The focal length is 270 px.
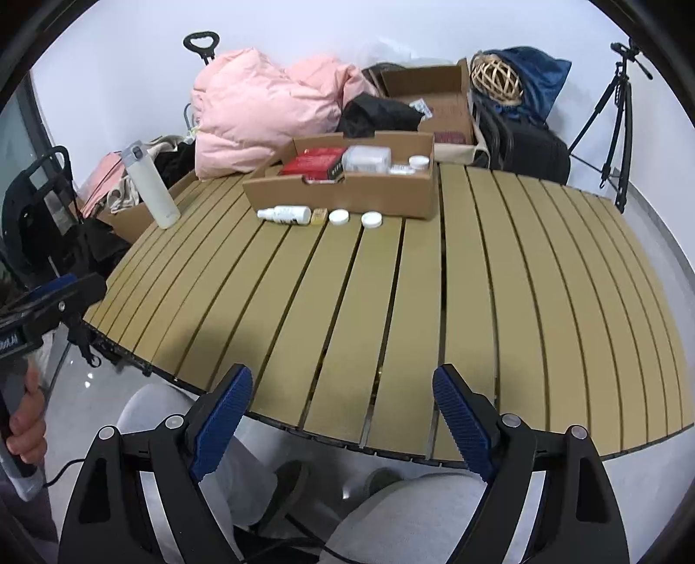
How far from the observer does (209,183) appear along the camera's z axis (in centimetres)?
62.0

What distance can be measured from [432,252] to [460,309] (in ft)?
0.302

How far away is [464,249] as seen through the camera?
319 mm

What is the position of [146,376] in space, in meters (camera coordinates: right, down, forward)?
(-0.781, 0.331, 0.811)

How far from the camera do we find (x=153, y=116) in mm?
914

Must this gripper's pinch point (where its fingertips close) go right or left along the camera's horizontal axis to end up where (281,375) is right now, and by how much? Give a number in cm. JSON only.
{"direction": "left", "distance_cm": 6.2}

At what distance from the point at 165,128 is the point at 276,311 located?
4.628 feet

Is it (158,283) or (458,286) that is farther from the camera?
(158,283)

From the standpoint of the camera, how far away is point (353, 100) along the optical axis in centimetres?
47.6

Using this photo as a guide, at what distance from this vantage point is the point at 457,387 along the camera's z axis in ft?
0.288

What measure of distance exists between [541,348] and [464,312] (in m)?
0.098

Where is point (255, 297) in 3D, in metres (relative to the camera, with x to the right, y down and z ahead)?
(-0.110, 0.005, 0.323)

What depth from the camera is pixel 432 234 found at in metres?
0.346

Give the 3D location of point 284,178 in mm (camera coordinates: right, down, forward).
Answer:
(-89, -176, 376)

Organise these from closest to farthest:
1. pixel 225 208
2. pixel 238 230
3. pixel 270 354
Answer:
pixel 270 354 < pixel 238 230 < pixel 225 208

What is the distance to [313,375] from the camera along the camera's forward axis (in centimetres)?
24.8

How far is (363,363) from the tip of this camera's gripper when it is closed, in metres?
0.124

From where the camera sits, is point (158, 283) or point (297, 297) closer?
point (297, 297)

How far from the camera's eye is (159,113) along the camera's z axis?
90.4cm

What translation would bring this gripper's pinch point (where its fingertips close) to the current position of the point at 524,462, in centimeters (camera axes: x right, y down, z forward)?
(4.8, 0.9, -8.1)

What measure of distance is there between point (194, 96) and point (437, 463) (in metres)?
1.033

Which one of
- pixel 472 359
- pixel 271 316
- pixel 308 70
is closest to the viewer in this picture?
pixel 472 359

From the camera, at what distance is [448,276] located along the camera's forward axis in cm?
29.5

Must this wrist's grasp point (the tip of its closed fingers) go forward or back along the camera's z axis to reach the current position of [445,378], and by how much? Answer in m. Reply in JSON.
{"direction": "back", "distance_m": 0.034}

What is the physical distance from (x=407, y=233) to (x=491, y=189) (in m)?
0.210

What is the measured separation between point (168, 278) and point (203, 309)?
0.442ft

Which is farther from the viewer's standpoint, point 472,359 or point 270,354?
point 270,354
